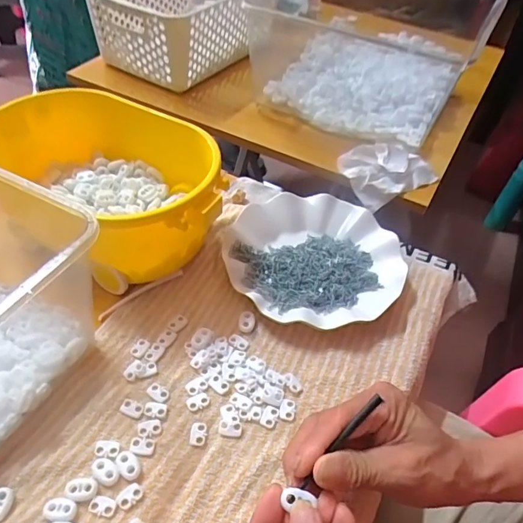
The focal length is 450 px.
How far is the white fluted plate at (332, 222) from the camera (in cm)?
47.9
